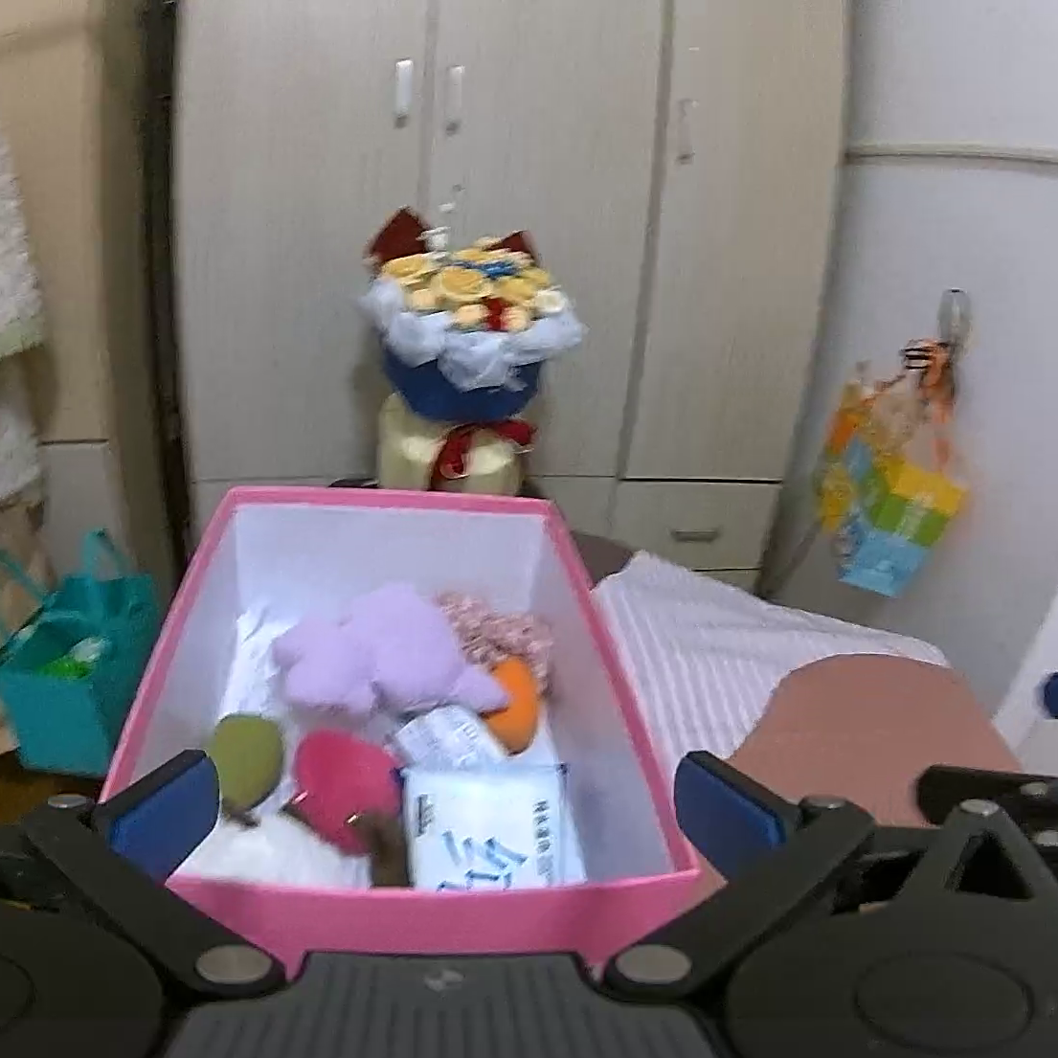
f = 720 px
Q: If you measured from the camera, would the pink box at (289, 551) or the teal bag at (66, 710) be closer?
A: The pink box.
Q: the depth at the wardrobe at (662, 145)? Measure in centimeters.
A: Roughly 87.1 centimeters.
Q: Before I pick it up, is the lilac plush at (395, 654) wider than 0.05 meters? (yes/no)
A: Yes.
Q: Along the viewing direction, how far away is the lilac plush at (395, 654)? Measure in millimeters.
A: Roughly 361 millimeters.
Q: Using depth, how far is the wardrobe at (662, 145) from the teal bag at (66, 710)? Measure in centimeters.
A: Roughly 117.2 centimeters.
